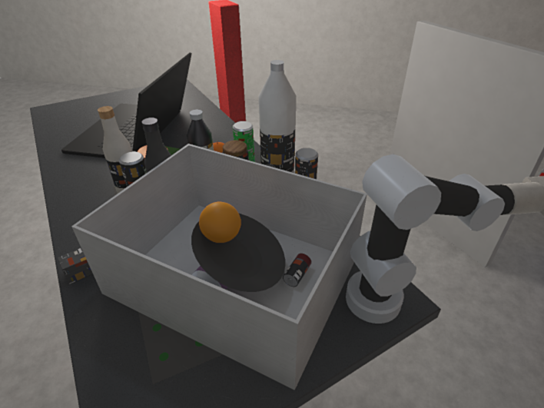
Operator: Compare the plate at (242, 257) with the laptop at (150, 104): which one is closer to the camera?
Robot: The plate
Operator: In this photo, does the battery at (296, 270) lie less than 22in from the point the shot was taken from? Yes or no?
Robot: No
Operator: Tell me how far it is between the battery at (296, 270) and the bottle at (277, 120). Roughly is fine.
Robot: 14in
